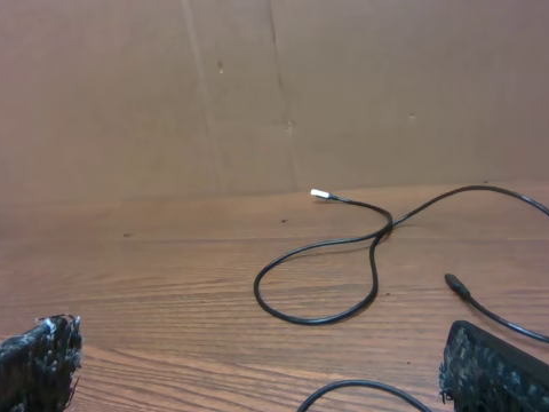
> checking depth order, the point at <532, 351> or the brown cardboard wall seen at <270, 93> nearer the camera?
point at <532, 351>
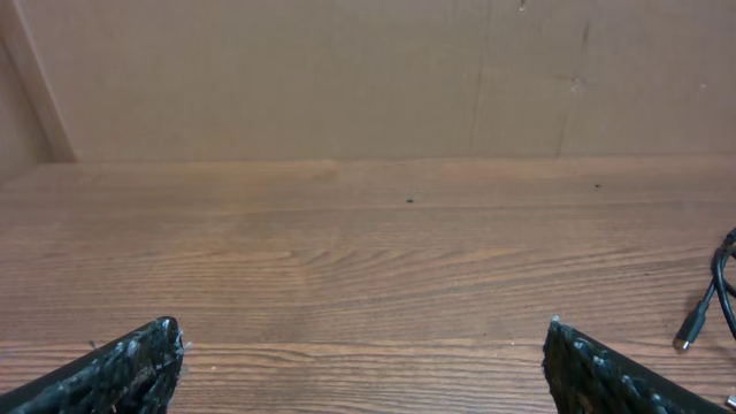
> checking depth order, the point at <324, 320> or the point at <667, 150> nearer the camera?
point at <324, 320>
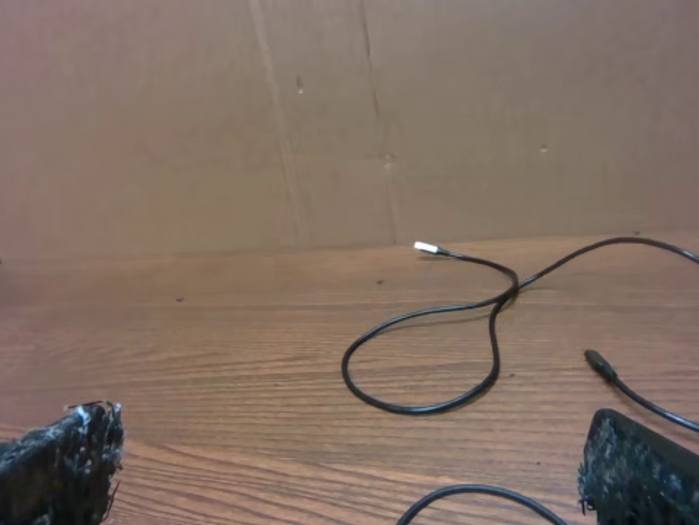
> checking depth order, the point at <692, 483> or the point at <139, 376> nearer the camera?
point at <692, 483>
